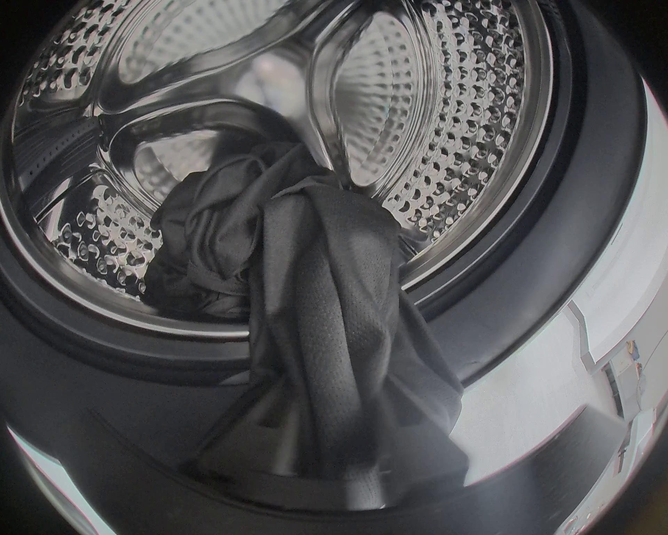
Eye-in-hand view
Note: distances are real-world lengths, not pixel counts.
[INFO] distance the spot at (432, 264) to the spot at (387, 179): 25.8 cm
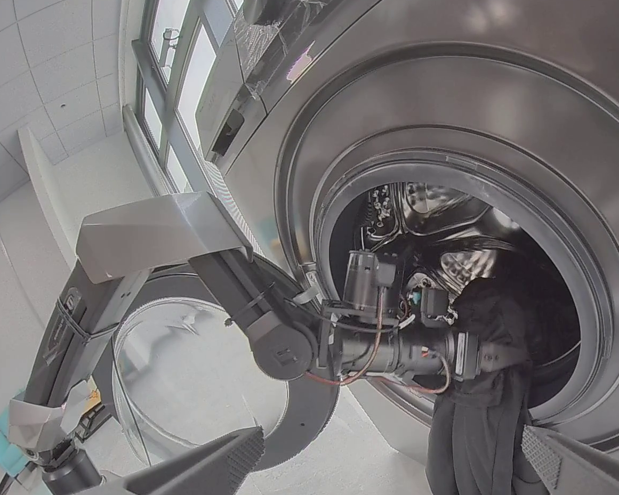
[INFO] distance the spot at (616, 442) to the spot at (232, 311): 37.5 cm
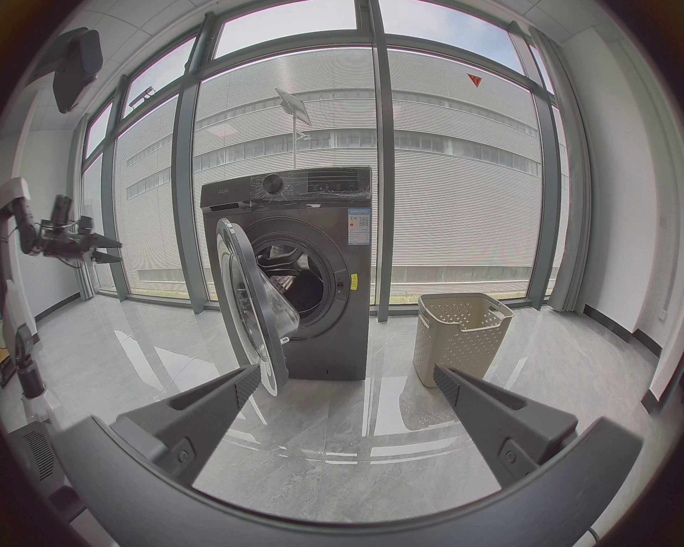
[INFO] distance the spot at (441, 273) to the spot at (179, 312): 217.1 cm
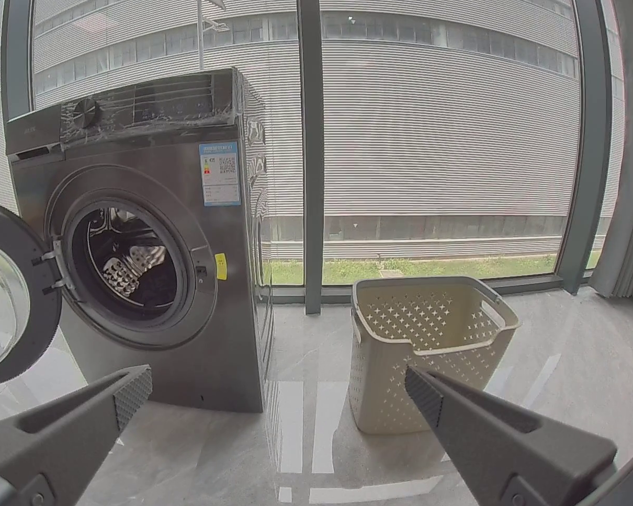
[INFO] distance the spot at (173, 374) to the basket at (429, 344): 74.3 cm
